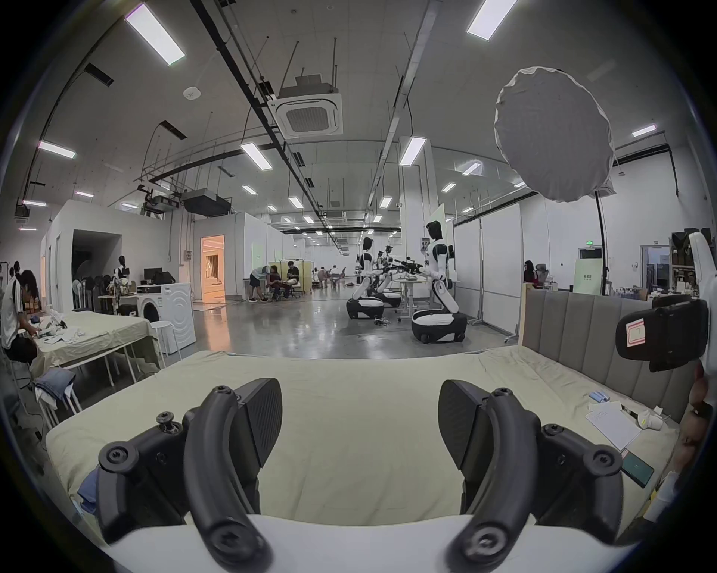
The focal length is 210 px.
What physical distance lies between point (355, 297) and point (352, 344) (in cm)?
152.0

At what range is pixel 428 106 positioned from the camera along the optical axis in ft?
12.62

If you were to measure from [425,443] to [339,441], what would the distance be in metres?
0.23

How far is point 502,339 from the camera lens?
237.6cm

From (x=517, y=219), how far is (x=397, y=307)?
138.69 inches

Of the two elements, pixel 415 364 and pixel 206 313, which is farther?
pixel 206 313

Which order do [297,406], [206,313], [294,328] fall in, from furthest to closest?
[206,313] → [294,328] → [297,406]

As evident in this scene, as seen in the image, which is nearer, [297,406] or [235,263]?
[297,406]

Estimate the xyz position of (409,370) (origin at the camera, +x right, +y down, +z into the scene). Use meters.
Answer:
(0.230, 0.380, 0.901)

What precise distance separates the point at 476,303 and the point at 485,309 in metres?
0.29

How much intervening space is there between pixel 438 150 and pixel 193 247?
960.9 cm

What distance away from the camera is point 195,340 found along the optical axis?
7.686ft

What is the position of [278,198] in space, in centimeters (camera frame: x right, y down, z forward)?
(-350.1, -388.3, 826.8)

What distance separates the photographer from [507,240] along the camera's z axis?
95.82 inches

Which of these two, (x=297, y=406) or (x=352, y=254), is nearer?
(x=297, y=406)

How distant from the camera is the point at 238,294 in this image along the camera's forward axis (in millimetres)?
6628

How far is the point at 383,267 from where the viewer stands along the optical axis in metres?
4.07

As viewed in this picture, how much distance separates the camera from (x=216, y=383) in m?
0.70

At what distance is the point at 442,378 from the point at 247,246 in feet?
24.57

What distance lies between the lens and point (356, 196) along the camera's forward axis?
343.51 inches

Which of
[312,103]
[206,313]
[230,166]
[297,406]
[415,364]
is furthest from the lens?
[230,166]

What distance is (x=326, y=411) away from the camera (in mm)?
607

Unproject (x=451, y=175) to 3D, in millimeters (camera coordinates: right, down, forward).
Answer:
(3742, -4543, 7296)
